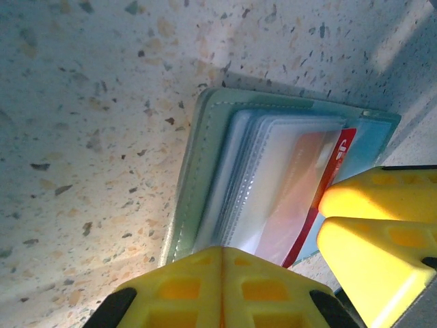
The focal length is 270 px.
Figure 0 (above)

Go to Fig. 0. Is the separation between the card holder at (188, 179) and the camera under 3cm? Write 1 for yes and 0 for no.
0
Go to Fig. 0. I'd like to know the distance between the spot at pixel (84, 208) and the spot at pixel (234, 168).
Looks like 4.1cm.
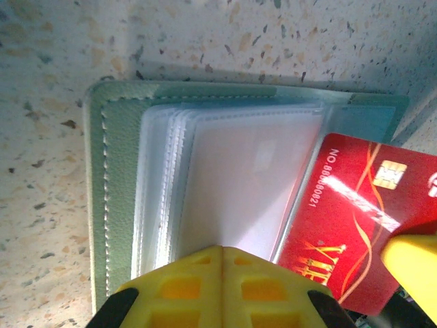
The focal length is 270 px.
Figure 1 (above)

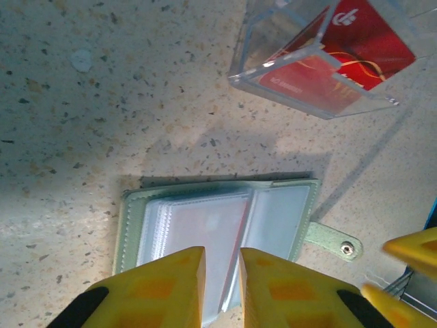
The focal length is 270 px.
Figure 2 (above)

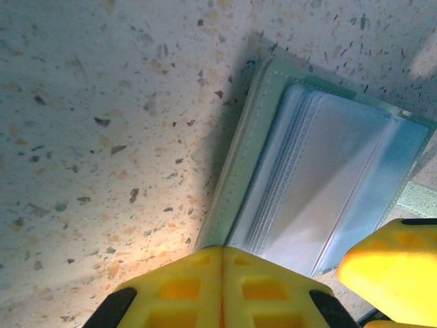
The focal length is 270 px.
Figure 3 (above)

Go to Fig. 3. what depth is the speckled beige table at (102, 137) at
It's 6.0cm away.
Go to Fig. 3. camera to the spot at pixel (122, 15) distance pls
It's about 5.2cm away.
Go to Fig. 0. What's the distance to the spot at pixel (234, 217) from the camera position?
8.7cm or so.
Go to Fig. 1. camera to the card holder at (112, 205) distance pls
About 6.7cm.
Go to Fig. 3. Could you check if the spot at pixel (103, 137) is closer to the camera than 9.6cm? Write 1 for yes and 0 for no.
1
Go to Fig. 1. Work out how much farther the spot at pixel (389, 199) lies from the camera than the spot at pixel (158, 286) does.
It's 3.6cm farther away.
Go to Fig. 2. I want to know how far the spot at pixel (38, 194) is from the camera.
Looks like 10.3cm.
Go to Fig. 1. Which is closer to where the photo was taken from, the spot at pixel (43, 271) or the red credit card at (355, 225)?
The spot at pixel (43, 271), it seems.
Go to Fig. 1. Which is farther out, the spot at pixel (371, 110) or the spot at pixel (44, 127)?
The spot at pixel (371, 110) lies farther out.
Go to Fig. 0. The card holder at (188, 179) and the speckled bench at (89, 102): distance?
Around 3.0cm, point to point.
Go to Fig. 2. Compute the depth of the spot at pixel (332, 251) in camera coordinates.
Its depth is about 22.9cm.
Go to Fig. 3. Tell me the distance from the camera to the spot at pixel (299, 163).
Maybe 8.7cm.
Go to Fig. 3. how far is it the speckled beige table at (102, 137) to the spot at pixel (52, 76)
It comes to 1.5cm.
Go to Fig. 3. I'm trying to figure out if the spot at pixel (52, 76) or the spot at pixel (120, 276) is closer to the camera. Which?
Closer: the spot at pixel (52, 76)
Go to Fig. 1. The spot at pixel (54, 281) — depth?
About 7.4cm.
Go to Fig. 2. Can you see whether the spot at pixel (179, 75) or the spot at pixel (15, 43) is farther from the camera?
The spot at pixel (179, 75) is further.
